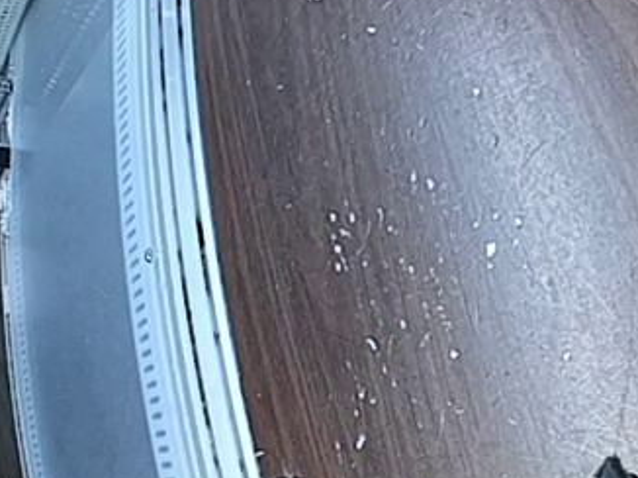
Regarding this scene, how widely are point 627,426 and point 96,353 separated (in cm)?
45.3

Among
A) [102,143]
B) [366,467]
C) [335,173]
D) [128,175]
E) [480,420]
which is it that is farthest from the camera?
[102,143]

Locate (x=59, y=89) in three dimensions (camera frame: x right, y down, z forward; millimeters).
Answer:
(-286, -152, 674)

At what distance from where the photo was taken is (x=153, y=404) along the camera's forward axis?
0.450 meters

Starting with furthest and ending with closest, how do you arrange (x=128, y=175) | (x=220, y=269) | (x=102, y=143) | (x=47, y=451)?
(x=47, y=451) > (x=102, y=143) > (x=128, y=175) > (x=220, y=269)

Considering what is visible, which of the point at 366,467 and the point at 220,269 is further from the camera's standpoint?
the point at 220,269

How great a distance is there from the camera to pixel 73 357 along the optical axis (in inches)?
23.38

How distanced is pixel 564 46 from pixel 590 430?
135mm

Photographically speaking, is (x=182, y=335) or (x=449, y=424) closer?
(x=449, y=424)

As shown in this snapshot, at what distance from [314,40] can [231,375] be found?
192mm

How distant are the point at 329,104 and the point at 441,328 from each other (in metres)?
0.123

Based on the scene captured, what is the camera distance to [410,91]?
0.274 meters

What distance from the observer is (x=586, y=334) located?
0.208 meters

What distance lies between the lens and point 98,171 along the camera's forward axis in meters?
0.551

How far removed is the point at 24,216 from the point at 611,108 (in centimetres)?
71.8

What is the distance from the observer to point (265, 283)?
0.353 metres

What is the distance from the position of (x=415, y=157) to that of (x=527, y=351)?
9.3 cm

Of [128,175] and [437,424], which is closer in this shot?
[437,424]

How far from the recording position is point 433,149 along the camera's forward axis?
10.38 inches

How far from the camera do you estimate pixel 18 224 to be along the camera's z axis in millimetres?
777

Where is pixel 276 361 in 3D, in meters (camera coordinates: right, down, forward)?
(-0.023, 0.063, 0.343)

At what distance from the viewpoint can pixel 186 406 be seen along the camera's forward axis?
410mm

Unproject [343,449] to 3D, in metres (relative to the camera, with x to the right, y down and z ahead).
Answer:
(0.009, 0.098, 0.302)
